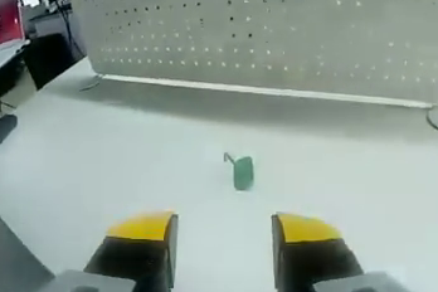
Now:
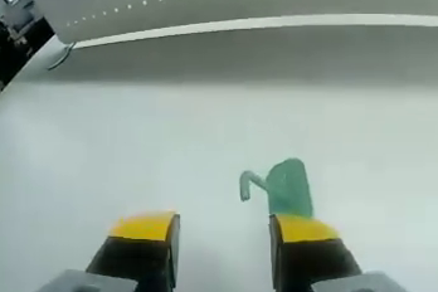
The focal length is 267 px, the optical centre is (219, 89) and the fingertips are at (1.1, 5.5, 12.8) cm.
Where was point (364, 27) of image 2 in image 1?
[315, 99]
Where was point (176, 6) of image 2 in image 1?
[184, 63]
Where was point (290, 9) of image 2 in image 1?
[262, 81]
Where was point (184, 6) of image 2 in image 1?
[189, 64]
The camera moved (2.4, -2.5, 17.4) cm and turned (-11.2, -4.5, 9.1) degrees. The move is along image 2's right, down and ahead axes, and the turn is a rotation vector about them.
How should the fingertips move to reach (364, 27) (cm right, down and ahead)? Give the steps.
Match in image 1: (315, 99)
Lens distortion: too large to triangulate
Estimated depth ≈ 21.6 cm
Right of the camera ≈ 13.3 cm
Down from the camera ≈ -5.8 cm
Offset = (right, down, depth) − fingertips = (13.3, -5.8, 21.6) − (1.1, 5.5, 12.8) = (12.2, -11.3, 8.8) cm
Between the fingers? no
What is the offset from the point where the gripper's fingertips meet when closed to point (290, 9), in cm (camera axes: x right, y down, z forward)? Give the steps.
Match in image 1: (262, 81)
Lens distortion: too large to triangulate
Estimated depth ≈ 23.9 cm
Right of the camera ≈ 6.7 cm
Down from the camera ≈ -7.6 cm
Offset = (right, down, depth) − fingertips = (6.7, -7.6, 23.9) − (1.1, 5.5, 12.8) = (5.6, -13.1, 11.1) cm
Between the fingers? no
